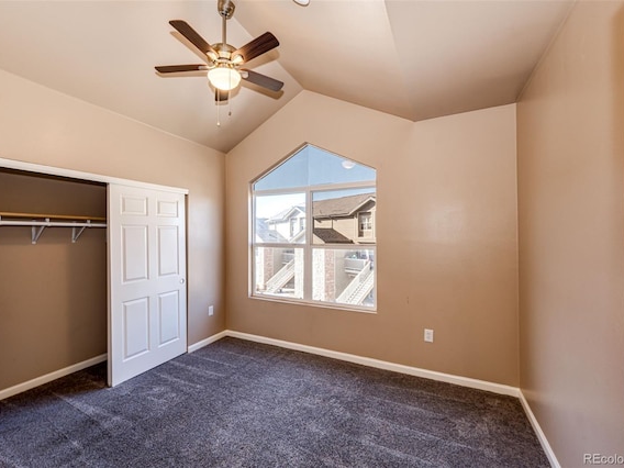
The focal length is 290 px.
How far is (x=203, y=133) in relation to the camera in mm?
3609

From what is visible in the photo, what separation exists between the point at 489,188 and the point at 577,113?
129cm

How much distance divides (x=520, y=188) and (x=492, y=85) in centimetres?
90

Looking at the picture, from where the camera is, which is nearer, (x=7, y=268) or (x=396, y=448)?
(x=396, y=448)

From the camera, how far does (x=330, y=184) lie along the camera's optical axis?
3604 mm

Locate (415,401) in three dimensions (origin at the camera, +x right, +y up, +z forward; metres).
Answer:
(0.91, -1.48, 2.61)

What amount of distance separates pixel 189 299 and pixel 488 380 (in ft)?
11.0

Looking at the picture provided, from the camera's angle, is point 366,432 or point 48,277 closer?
point 366,432

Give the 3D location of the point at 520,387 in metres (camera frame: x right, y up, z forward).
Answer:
(1.85, -1.36, 2.67)

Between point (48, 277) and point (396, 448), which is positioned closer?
point (396, 448)

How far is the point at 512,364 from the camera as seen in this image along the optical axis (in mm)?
2720

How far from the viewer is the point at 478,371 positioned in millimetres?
2835

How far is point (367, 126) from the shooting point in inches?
130

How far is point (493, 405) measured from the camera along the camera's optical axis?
255 centimetres

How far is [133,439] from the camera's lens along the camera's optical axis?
2071 mm

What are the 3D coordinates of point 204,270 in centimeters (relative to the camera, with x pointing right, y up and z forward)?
(-145, -49, 389)

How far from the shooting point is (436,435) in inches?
85.9

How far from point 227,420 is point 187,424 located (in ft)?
1.01

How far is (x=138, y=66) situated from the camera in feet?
8.31

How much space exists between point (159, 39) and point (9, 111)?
126 cm

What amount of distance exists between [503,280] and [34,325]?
4483 mm
